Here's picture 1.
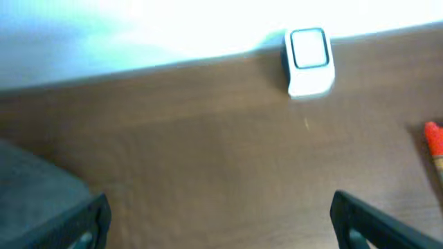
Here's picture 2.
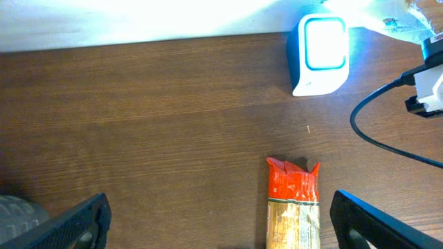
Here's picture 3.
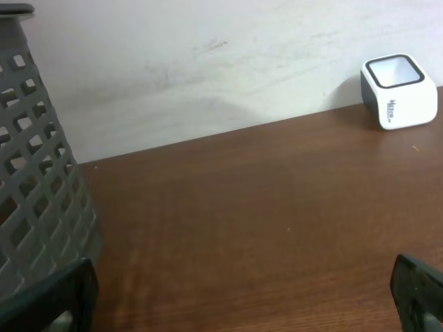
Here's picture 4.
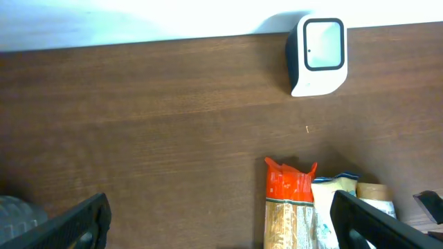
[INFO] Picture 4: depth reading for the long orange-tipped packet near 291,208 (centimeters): 35
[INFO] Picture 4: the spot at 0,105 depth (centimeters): 38
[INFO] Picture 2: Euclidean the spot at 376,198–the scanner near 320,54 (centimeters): 28
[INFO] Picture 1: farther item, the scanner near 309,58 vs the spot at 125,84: spot at 125,84
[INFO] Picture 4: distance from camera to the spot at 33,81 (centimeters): 39
